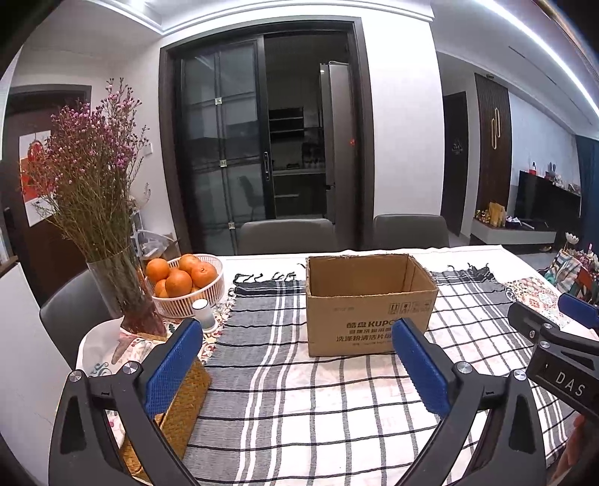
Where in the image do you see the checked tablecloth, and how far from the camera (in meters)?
(299, 392), 0.347 meters

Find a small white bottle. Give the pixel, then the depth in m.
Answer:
[204, 314], 0.473 m

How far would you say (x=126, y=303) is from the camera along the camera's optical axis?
14.56 inches

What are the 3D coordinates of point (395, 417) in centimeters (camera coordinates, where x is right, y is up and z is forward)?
(15.9, -26.2, 27.6)

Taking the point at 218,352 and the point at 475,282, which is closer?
the point at 218,352

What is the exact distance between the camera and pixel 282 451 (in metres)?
0.244

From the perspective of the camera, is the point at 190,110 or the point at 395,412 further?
the point at 190,110

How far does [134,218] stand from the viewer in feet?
4.921

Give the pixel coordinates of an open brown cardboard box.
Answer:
(369, 303)

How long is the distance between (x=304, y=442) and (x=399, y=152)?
5.477ft

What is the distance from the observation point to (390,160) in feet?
4.665

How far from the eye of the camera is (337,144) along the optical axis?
161.3 centimetres

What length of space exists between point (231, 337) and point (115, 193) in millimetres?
385

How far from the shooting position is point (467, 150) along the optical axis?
222.1cm

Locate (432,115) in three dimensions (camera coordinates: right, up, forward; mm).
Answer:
(988, 1015, 1243)

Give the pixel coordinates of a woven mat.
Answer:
(175,407)

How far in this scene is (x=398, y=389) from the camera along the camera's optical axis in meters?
0.325

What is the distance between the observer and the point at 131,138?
1.069 feet

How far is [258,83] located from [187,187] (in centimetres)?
98.8

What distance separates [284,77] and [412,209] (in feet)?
9.426

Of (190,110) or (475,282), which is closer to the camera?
(475,282)
